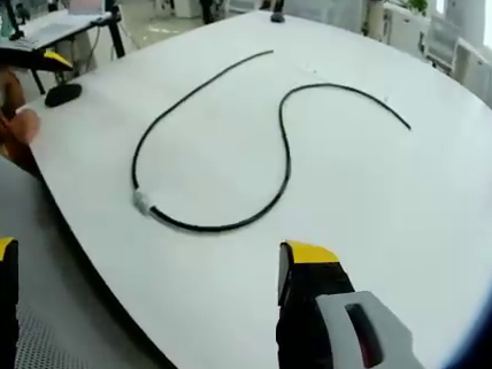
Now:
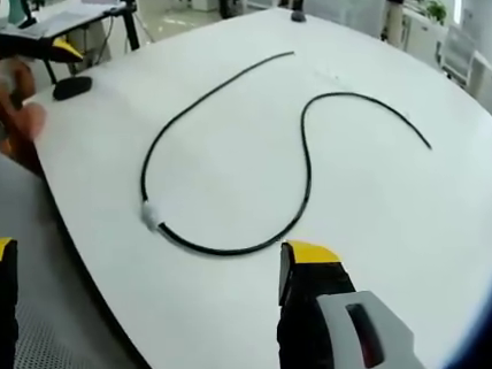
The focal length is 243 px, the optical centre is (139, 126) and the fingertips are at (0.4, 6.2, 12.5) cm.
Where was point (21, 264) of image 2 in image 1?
[22, 264]
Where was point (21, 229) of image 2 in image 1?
[21, 229]
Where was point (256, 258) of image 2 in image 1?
[243, 233]
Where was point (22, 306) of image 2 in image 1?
[23, 305]
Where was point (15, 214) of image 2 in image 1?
[15, 214]
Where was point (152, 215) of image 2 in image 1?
[143, 199]
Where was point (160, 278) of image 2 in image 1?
[154, 256]
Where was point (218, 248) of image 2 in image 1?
[206, 225]
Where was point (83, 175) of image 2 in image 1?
[78, 171]
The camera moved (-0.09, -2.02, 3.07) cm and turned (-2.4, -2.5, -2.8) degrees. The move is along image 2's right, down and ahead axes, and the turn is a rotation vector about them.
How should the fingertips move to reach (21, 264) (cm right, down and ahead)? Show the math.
In image 1: (22, 264)
Lens distortion: too large to triangulate
Depth ≈ 22.4 cm
Right of the camera ≈ -13.7 cm
Down from the camera ≈ 16.1 cm
From the fingertips = (right, down, depth) − fingertips = (-13.7, 16.1, 22.4) − (0.4, 6.2, 12.5) = (-14.1, 9.9, 9.9) cm
Would closing now pinch that exact spot? no
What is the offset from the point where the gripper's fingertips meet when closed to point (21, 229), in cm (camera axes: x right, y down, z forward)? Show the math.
In image 1: (21, 229)
Lens distortion: too large to triangulate
Depth ≈ 26.9 cm
Right of the camera ≈ -15.4 cm
Down from the camera ≈ 13.4 cm
From the fingertips = (right, down, depth) − fingertips = (-15.4, 13.4, 26.9) − (0.4, 6.2, 12.5) = (-15.8, 7.2, 14.4) cm
Would closing now pinch that exact spot? no
